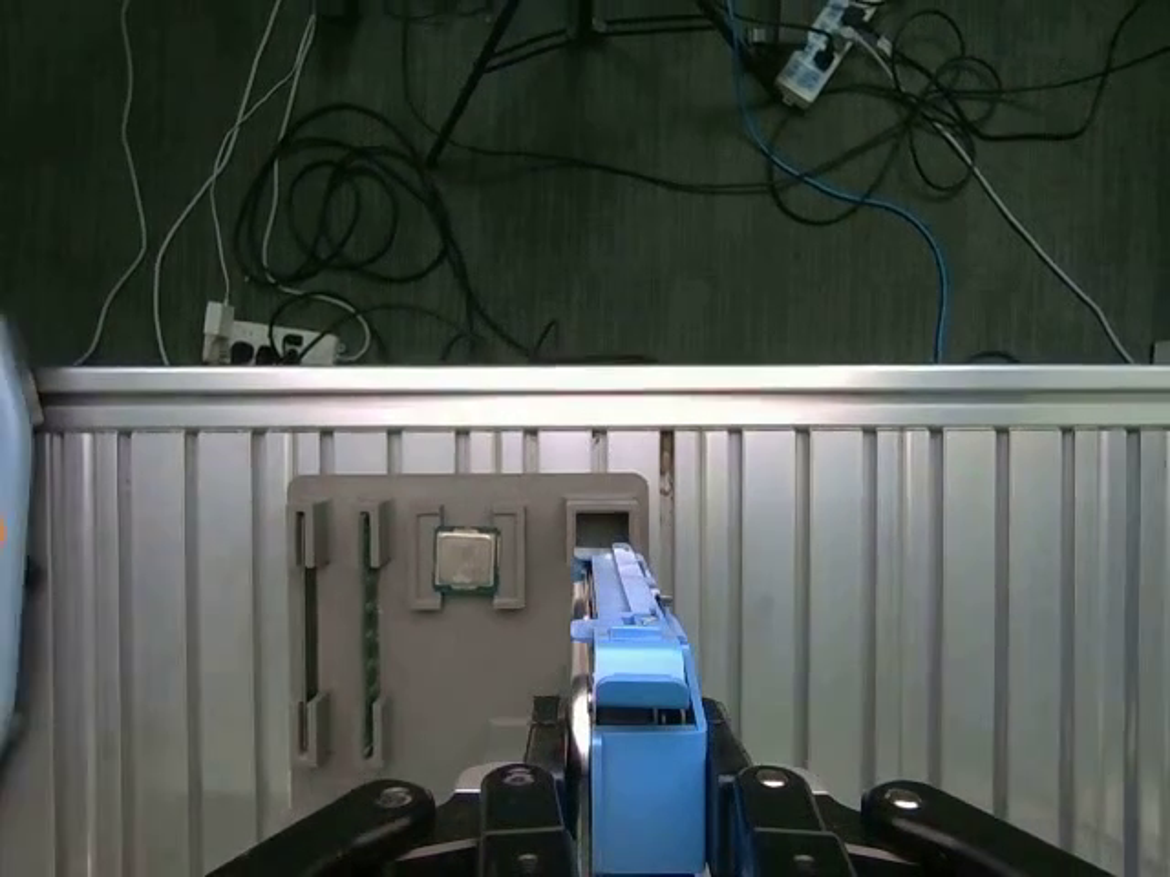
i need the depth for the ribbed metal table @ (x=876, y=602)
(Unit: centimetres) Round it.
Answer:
43
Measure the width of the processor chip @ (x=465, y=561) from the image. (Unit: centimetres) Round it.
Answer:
3
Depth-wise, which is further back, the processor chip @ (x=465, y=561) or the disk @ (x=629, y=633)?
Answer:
processor chip
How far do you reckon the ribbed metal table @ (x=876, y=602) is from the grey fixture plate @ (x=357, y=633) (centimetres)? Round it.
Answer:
30
